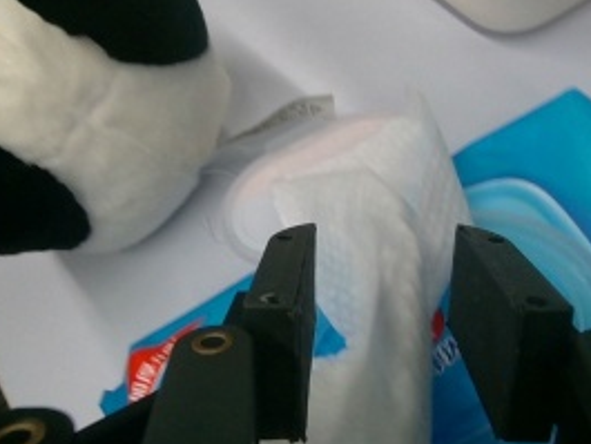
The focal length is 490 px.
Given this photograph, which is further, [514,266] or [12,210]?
[12,210]

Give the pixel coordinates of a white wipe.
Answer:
(378, 184)

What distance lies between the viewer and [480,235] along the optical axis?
0.094 meters

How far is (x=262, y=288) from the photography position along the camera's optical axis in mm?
79

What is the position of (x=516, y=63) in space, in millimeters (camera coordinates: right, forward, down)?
(118, 249, -84)

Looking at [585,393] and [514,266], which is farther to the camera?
[514,266]

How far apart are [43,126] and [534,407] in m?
0.192

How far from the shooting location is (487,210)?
0.508 feet

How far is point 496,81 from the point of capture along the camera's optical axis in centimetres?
24.7

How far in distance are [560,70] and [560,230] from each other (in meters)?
0.137

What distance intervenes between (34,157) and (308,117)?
13.3cm

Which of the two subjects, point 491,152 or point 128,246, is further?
point 128,246

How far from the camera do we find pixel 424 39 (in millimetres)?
273

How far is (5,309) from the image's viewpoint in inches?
10.41

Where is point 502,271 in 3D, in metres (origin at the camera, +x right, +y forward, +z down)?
(0.035, 0.080, 0.008)

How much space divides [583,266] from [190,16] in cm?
18.3

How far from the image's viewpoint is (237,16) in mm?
322

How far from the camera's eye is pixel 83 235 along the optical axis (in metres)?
0.227
